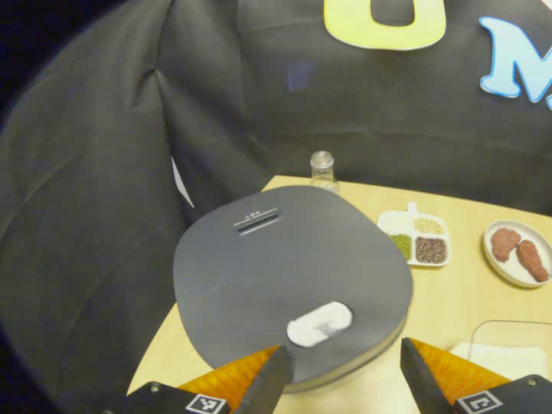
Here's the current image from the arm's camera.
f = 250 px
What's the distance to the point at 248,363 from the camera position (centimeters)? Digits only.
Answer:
10.8
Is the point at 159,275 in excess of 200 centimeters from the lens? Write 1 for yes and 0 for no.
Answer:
0
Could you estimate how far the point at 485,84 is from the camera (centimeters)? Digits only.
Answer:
37.5
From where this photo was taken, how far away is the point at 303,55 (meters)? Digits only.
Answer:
0.529
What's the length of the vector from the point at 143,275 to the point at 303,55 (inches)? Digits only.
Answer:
36.6
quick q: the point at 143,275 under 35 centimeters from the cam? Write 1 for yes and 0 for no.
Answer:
0
